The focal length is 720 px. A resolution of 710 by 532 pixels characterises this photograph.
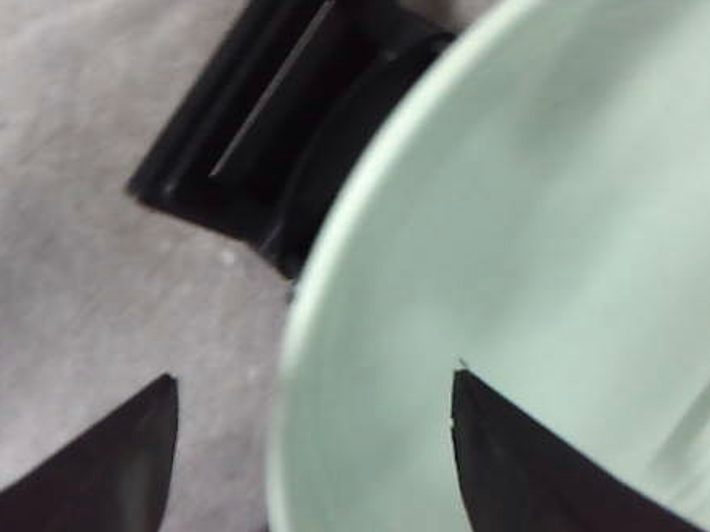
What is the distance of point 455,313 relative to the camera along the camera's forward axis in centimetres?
16.5

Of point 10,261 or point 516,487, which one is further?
point 10,261

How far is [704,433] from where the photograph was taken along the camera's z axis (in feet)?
0.723

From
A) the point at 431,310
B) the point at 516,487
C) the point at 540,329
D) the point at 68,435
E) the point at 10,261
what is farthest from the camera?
the point at 10,261

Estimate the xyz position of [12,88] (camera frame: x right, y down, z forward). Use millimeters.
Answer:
(-184, -95, 374)

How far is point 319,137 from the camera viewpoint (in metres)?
0.295

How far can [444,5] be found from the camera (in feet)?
0.976

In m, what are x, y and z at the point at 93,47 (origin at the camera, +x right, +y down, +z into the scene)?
(-0.134, -0.112, 0.359)

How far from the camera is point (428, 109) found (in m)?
0.112

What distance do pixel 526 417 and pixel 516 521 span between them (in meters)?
0.015

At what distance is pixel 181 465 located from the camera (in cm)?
31.3

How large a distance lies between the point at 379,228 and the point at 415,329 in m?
0.038

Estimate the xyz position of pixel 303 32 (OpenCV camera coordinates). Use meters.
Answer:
(-0.018, -0.084, 0.254)

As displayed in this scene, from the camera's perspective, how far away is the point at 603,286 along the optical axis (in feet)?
0.614

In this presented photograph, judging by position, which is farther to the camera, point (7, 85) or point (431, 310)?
point (7, 85)

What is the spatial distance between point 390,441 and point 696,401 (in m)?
0.103

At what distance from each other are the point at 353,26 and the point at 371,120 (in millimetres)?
38

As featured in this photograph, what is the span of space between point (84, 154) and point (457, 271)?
257 millimetres

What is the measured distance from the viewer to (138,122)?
344 mm

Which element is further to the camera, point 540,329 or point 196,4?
point 196,4

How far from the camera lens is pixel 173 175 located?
0.774ft

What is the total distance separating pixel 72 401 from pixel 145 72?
0.529 ft

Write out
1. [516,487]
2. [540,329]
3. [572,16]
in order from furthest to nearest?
[540,329] → [572,16] → [516,487]
